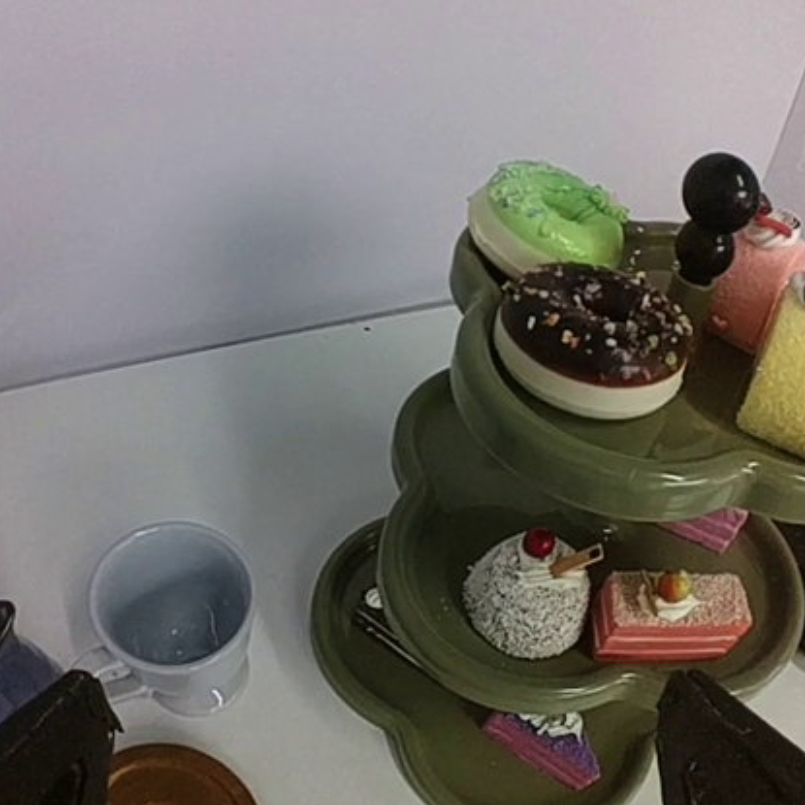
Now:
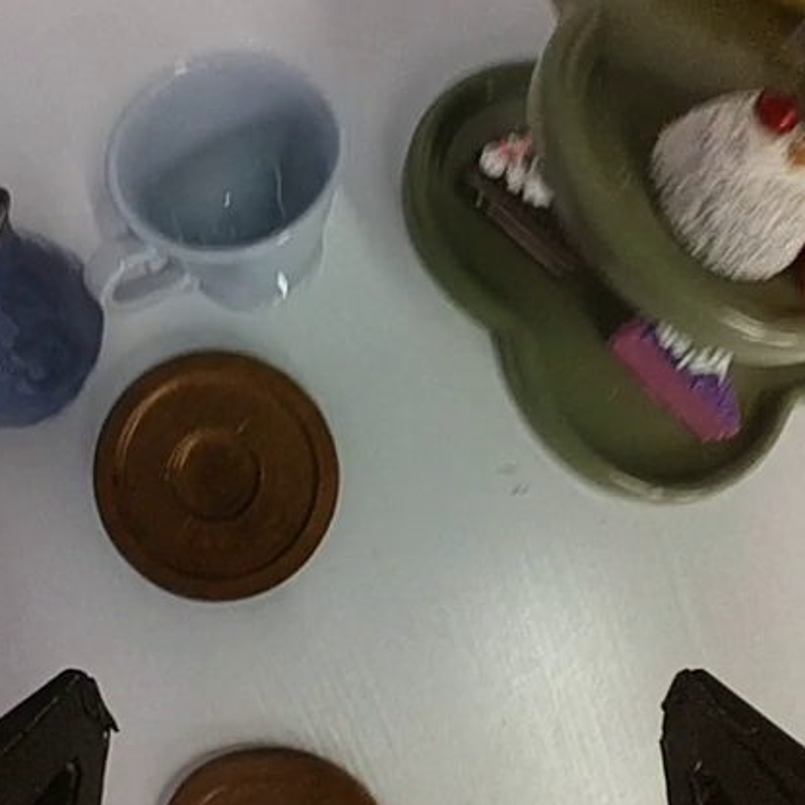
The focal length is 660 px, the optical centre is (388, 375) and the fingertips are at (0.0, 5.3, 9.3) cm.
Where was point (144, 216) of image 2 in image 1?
[113, 637]
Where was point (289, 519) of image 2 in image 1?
out of view
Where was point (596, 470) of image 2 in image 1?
out of view
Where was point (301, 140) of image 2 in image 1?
[226, 588]
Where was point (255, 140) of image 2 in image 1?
[192, 587]
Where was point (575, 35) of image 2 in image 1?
[409, 504]
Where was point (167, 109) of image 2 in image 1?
[129, 561]
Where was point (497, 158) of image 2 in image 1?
[379, 595]
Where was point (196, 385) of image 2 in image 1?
[150, 768]
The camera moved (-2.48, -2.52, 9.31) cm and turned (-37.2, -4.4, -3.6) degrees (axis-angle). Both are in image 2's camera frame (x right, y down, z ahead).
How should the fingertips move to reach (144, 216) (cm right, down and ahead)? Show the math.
In image 1: (113, 637)
Lens distortion: too large to triangulate
Depth ≈ 22.2 cm
Right of the camera ≈ -8.8 cm
Down from the camera ≈ -5.7 cm
Offset = (right, down, depth) - fingertips = (-8.8, -5.7, 22.2) - (0.0, 5.3, 9.3) = (-8.8, -11.0, 12.9) cm
Between the fingers? no
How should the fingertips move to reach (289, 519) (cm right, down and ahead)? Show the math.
In image 1: out of view, so can't triangulate
Depth ≈ 27.7 cm
Right of the camera ≈ -4.2 cm
Down from the camera ≈ 6.2 cm
Offset = (right, down, depth) - fingertips = (-4.2, 6.2, 27.7) - (0.0, 5.3, 9.3) = (-4.2, 0.9, 18.4) cm
Between the fingers? no
